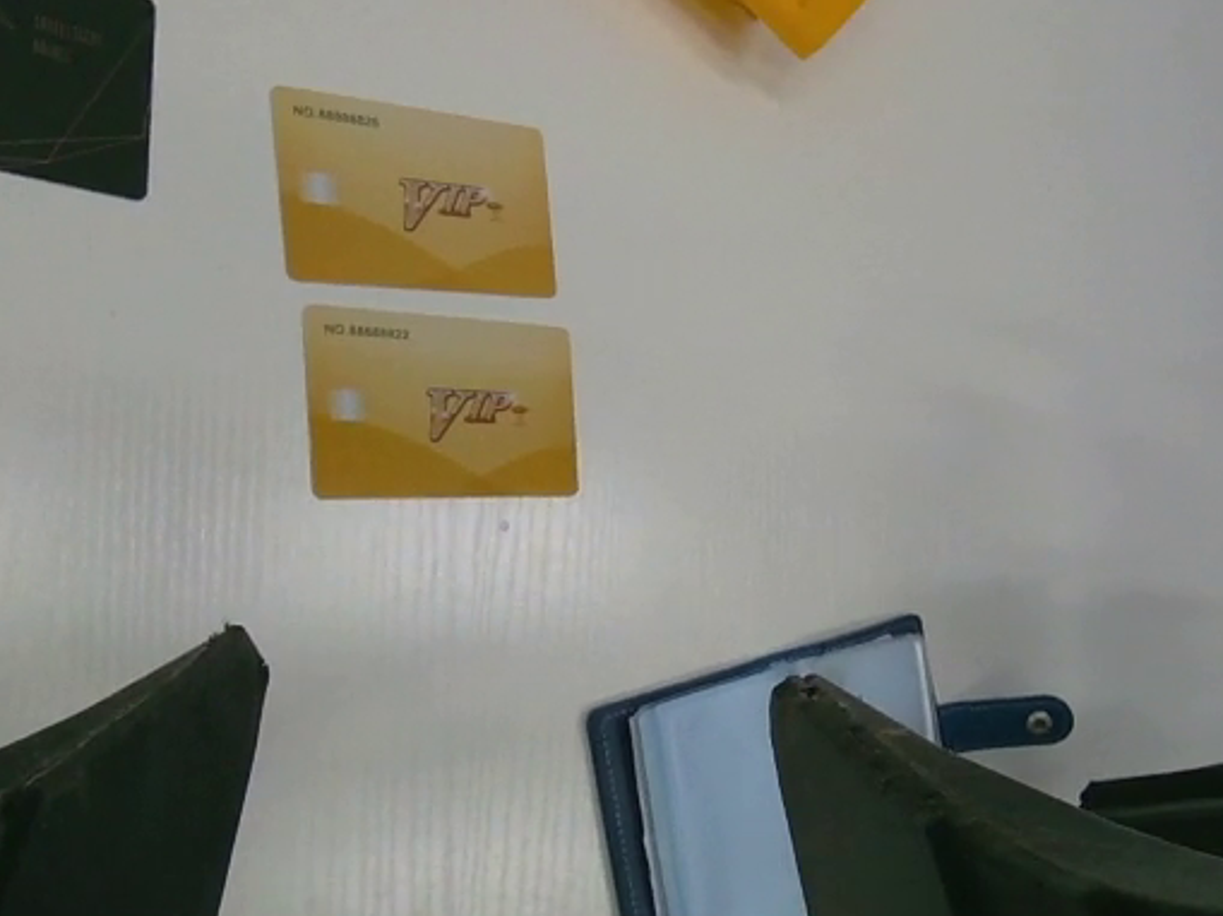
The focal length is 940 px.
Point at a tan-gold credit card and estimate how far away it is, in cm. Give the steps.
Location: (400, 195)
Endpoints: (408, 288), (419, 108)
Apparent size = √((419 - 408)² + (288 - 108)²) = 180 px
Physical size ≈ 5.5 cm
Depth = focal length · physical size / apparent size = 940 · 5.5 / 180 = 28.7 cm
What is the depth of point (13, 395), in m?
0.222
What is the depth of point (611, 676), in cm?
30.4
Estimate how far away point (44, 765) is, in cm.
9.9
